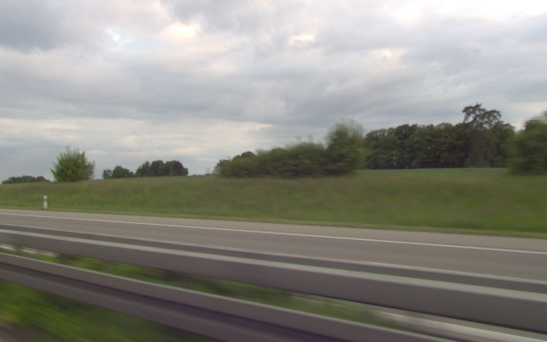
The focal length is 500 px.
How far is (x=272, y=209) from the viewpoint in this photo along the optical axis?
2766 centimetres

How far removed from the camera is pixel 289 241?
15599 mm

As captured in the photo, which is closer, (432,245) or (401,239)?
(432,245)

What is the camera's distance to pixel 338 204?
2655 centimetres

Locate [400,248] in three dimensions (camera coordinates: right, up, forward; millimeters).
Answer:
(3498, -2077, 13752)

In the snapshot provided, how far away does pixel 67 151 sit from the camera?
57.9 m

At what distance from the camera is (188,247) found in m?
14.3

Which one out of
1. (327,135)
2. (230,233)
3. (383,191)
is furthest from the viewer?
(327,135)

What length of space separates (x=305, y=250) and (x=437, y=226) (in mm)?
8458

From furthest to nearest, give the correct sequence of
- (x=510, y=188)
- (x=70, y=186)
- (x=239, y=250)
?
(x=70, y=186), (x=510, y=188), (x=239, y=250)

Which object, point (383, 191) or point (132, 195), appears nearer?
point (383, 191)

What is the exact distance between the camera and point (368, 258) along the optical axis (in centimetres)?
1194

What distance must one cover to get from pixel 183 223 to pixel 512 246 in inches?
576

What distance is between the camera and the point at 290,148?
37972mm

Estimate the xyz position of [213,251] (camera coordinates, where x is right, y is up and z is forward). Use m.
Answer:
(-1.68, -2.17, 13.67)

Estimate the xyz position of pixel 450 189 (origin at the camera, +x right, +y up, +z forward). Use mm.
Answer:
(8837, -920, 25112)

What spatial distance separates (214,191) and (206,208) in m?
4.30

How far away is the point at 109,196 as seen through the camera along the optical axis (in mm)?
41662

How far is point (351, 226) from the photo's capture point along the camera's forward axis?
66.3 feet

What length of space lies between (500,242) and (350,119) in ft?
69.4

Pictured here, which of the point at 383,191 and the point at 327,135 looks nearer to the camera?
the point at 383,191

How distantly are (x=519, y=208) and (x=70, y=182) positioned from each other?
48.6 m

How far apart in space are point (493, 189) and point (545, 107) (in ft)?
23.3
